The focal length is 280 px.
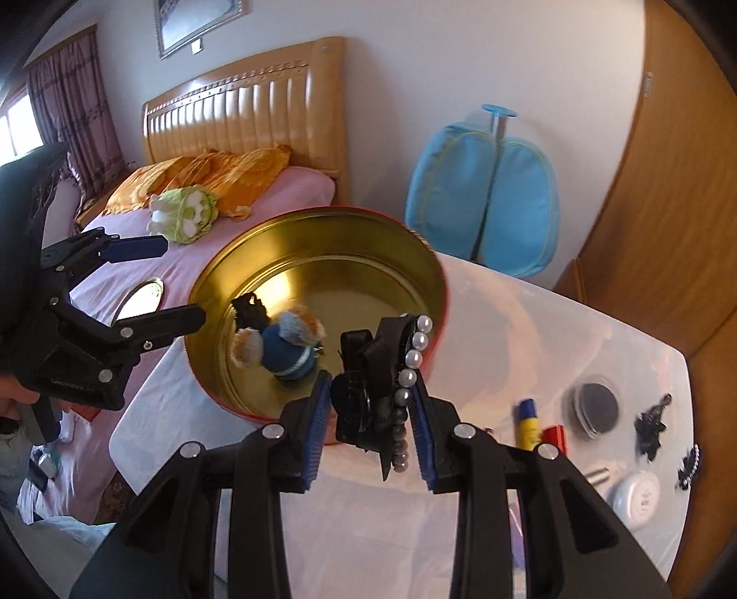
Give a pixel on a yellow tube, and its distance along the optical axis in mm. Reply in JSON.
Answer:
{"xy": [528, 424], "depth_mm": 229}

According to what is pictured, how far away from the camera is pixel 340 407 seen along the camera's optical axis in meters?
0.111

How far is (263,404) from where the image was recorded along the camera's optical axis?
267 millimetres

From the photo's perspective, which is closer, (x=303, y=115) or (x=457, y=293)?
(x=457, y=293)

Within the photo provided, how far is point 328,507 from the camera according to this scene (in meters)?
0.203

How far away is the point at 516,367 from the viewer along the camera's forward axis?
0.938ft

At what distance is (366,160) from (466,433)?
122.1cm

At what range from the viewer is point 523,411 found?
24.2 cm

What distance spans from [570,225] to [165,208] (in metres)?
1.528

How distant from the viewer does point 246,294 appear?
30.7 cm

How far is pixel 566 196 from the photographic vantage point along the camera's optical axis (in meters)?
0.819

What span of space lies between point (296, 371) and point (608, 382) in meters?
0.374

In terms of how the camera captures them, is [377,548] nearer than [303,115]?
Yes

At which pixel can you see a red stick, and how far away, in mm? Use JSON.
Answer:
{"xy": [553, 436], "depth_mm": 212}

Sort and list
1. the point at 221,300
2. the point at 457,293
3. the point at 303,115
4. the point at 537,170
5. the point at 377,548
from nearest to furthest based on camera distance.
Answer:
the point at 377,548, the point at 221,300, the point at 457,293, the point at 537,170, the point at 303,115

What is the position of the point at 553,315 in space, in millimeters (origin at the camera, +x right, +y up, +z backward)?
(248, -11, -327)

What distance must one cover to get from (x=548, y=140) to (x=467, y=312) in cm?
84.8

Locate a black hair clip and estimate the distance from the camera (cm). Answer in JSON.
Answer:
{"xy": [369, 383], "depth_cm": 10.7}

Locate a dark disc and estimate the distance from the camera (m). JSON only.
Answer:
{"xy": [597, 408], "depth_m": 0.222}

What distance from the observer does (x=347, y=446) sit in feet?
0.790

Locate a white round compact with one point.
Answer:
[638,496]

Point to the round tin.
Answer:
(433, 295)

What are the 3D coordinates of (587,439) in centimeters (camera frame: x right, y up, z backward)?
(24.0, -14.7, -22.1)
